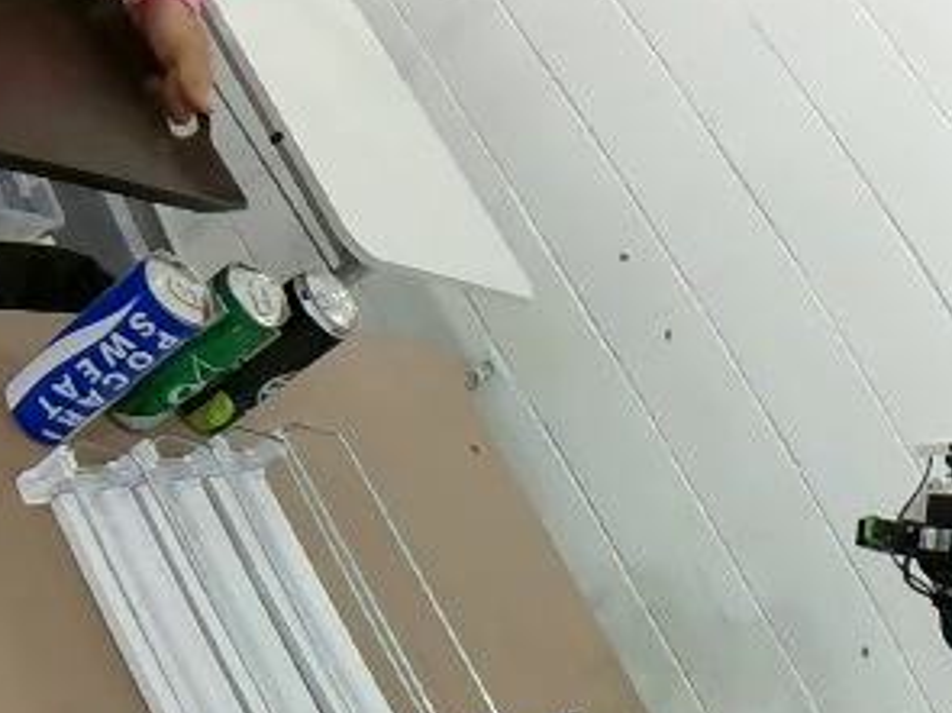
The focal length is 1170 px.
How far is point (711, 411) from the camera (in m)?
2.104
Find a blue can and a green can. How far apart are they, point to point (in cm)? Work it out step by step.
Blue can: at (153, 314), depth ≈ 61.6 cm
Green can: at (253, 301), depth ≈ 69.3 cm
Offset across the image ≈ 4.6 cm
Depth offset = 69.3 − 61.6 = 7.7 cm
Straight-line distance = √(offset across the image² + depth offset²) = √(4.6² + 7.7²) = 9.0 cm
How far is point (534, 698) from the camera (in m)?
1.032
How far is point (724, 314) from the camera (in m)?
2.090
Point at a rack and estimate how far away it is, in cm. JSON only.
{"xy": [275, 614], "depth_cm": 76.5}
